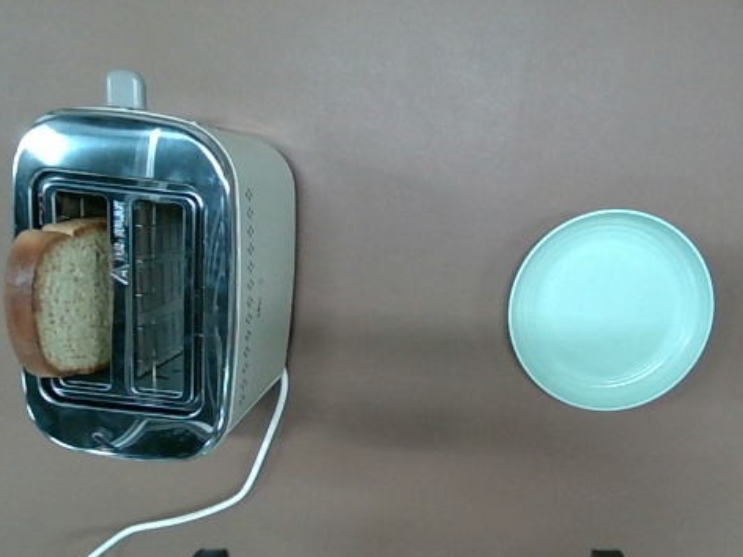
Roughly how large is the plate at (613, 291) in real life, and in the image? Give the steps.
Physical span: about 20.0 cm
Edge pixels: (509, 309), (713, 309)
Span in pixels = 713 - 509 = 204 px
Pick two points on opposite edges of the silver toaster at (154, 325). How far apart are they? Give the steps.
Physical span: about 24.5 cm
Edge pixels: (154, 114), (154, 458)
Span in pixels = 458 - 114 = 344 px
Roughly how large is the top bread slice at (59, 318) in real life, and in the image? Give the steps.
Physical span: about 10.3 cm
Edge pixels: (59, 222), (59, 376)
Span in pixels = 376 - 222 = 154 px
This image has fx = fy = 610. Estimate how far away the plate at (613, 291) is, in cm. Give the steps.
Distance from the camera = focal length * physical span / span in pixels = 610 * 20.0 / 204 = 59.8 cm
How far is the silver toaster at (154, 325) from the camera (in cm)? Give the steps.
Distance from the camera = focal length * physical span / span in pixels = 610 * 24.5 / 344 = 43.4 cm
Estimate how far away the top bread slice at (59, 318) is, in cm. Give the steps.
Distance from the camera = focal length * physical span / span in pixels = 610 * 10.3 / 154 = 40.8 cm
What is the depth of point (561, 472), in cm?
65.2
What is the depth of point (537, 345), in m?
0.611
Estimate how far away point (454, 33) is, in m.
0.554
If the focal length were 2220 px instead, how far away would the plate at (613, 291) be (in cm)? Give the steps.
Distance from the camera = focal length * physical span / span in pixels = 2220 * 20.0 / 204 = 217.6 cm
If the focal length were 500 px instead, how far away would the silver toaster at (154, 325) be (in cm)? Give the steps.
Distance from the camera = focal length * physical span / span in pixels = 500 * 24.5 / 344 = 35.6 cm
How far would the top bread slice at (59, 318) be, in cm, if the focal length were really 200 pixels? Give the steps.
Distance from the camera = focal length * physical span / span in pixels = 200 * 10.3 / 154 = 13.4 cm
